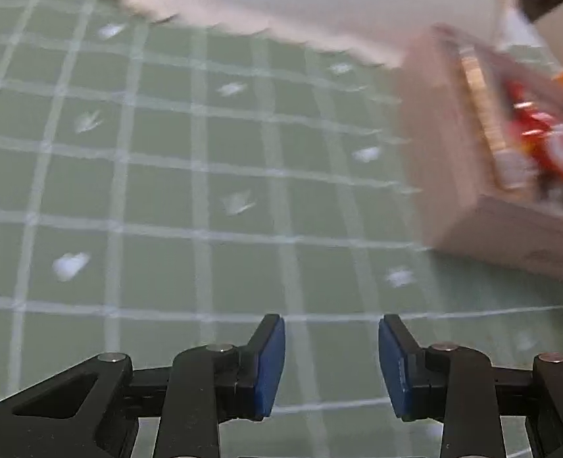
Question: Where in the image do you see the mat, and how far from the camera (in centimeters)?
Answer: (64, 166), 27 cm

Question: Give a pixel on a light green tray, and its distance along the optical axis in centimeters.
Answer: no light green tray visible

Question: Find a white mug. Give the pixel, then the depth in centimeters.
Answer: no white mug visible

